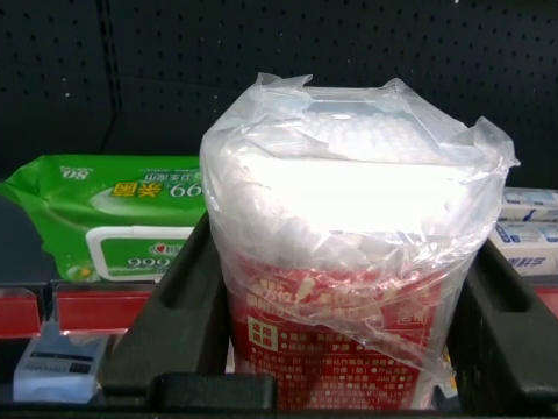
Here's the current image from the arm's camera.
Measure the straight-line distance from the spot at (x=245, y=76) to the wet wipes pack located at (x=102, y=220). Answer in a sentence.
As the crow flies, the spot at (x=245, y=76) to the wet wipes pack located at (x=102, y=220) is 325 mm.
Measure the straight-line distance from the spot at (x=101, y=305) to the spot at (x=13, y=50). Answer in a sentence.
As the crow flies, the spot at (x=101, y=305) to the spot at (x=13, y=50) is 348 mm.
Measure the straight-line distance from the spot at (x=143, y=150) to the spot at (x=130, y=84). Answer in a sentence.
As the crow flies, the spot at (x=143, y=150) to the spot at (x=130, y=84) is 97 mm.
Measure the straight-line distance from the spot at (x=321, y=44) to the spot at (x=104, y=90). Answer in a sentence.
As the crow flies, the spot at (x=321, y=44) to the spot at (x=104, y=90) is 290 mm.
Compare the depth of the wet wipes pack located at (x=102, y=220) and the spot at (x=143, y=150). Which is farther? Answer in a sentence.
From the camera's viewpoint, the farther of the wet wipes pack located at (x=102, y=220) and the spot at (x=143, y=150) is the spot at (x=143, y=150).
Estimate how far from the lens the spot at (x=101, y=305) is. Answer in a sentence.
The distance from the camera to the spot at (x=101, y=305) is 319 mm.
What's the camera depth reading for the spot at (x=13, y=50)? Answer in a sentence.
Seen from the camera, the spot at (x=13, y=50) lies at a depth of 467 mm.
